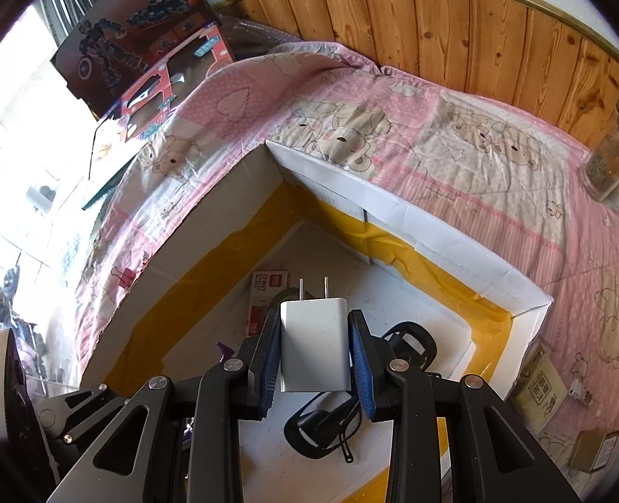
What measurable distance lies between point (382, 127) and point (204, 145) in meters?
0.304

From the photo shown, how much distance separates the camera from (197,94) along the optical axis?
339 mm

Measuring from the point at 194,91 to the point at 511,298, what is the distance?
0.489 meters

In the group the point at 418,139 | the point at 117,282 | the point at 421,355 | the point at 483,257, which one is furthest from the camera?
the point at 117,282

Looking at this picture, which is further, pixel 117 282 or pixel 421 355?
pixel 117 282

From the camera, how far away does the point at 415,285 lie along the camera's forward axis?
7.99 inches

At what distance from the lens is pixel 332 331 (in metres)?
0.107

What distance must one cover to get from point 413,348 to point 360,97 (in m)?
0.394

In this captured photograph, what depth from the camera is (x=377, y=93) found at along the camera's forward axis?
0.368 m

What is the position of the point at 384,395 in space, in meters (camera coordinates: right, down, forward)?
(0.024, 0.046, 0.069)

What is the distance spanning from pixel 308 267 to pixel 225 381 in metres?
0.194

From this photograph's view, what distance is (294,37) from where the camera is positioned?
1.402 ft

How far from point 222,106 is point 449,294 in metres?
0.438

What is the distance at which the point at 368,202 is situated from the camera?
0.153 meters

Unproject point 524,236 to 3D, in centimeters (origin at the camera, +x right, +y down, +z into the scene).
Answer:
(24.4, -1.8, 21.0)

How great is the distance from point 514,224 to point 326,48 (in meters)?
0.489

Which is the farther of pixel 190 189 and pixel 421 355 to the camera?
pixel 190 189

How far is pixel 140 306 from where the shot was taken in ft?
0.552

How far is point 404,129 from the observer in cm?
31.7

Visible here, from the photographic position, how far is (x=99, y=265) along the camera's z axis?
375mm

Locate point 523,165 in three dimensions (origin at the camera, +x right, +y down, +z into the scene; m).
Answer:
(0.298, -0.120, 0.244)

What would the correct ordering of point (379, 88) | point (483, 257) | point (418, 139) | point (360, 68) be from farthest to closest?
point (360, 68) → point (379, 88) → point (418, 139) → point (483, 257)

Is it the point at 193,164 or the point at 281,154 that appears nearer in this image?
the point at 281,154
